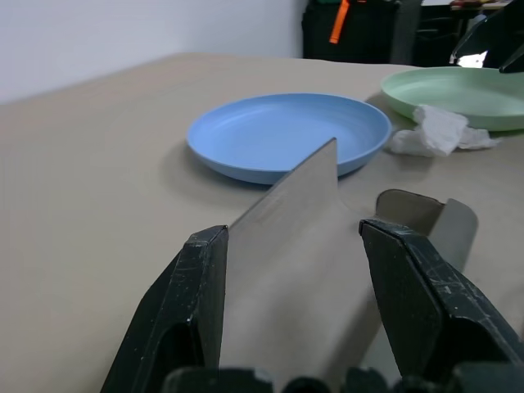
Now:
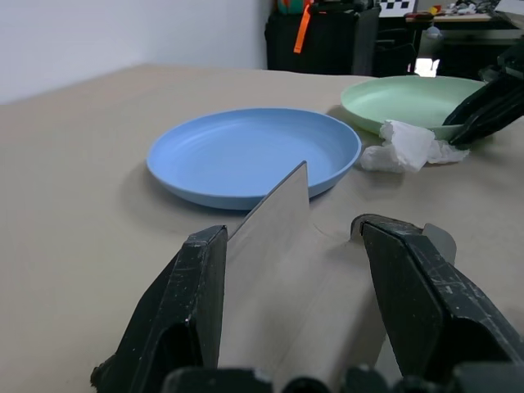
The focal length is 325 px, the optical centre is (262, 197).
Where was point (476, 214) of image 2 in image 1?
[505, 197]
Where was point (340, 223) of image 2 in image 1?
[366, 199]
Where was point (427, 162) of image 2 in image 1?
[458, 147]
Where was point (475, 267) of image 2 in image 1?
[497, 244]
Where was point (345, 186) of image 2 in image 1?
[374, 167]
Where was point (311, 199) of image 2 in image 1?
[340, 177]
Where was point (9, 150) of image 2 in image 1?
[64, 128]
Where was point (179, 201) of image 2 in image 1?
[216, 175]
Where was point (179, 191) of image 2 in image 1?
[217, 164]
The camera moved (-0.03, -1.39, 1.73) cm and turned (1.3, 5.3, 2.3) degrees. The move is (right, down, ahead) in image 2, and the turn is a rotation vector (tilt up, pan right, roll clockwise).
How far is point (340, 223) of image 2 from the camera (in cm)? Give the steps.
Match in image 1: (366, 199)
Lens distortion: small
With the camera's turn undone = (366, 199) rotated by (-1.3, -5.3, -2.3) degrees = (334, 203)
Parallax in y = 203 − 223 = -20 px
Pixels from centre = 203 − 197 = 6 px
Depth = (focal length × move down − pixels from centre × move ahead) ÷ parallax = (325 × (-1.39) − 6 × 1.73) ÷ (-20) = (-451.75 − 10.38) ÷ (-20) = -462.13 ÷ (-20) = 23.1 cm
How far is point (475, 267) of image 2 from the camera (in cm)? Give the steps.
Match in image 1: (497, 244)
Lens distortion: small
With the camera's turn undone = (497, 244) rotated by (-1.3, -5.3, -2.3) degrees = (456, 240)
Parallax in y = 240 − 267 = -27 px
Pixels from centre = 240 − 197 = 43 px
Depth = (focal length × move down − pixels from centre × move ahead) ÷ parallax = (325 × (-1.39) − 43 × 1.73) ÷ (-27) = (-451.75 − 74.39) ÷ (-27) = -526.14 ÷ (-27) = 19.5 cm
